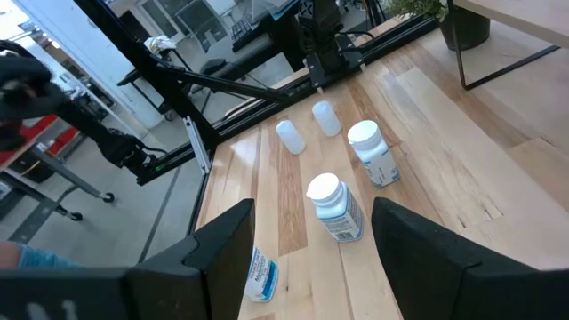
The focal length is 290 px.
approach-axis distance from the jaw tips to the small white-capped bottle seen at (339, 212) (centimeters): 19.2
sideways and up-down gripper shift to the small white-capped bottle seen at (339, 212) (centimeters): 4.9 right, 11.2 down
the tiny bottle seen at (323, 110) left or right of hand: right
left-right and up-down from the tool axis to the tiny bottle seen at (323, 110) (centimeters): 5.2 right, 3.6 down
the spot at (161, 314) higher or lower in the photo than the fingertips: lower
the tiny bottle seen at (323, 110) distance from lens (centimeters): 50.6
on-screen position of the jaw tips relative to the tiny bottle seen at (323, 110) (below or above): below
